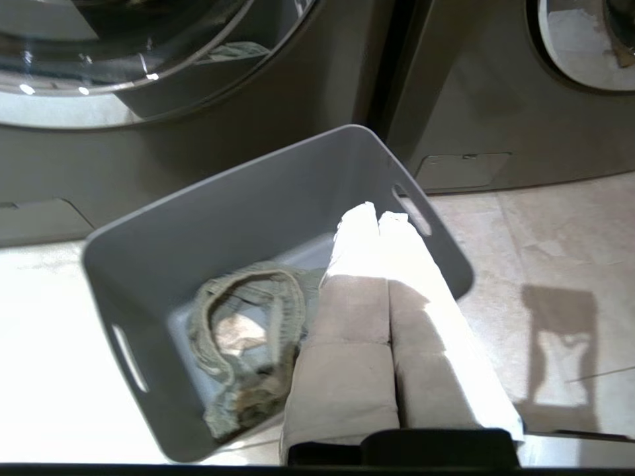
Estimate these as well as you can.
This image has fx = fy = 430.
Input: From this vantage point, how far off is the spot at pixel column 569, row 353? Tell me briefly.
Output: Roughly 74.3 centimetres.
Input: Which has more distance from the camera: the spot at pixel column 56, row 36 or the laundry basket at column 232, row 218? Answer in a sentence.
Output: That would be the laundry basket at column 232, row 218.
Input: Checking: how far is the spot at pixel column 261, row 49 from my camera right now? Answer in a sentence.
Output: Its depth is about 47.1 centimetres.
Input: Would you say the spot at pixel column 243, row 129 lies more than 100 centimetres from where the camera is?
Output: nope
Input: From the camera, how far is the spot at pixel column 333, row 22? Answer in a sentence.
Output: The depth is 47.5 centimetres.
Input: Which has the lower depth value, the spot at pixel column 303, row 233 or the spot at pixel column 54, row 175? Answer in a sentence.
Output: It's the spot at pixel column 54, row 175.
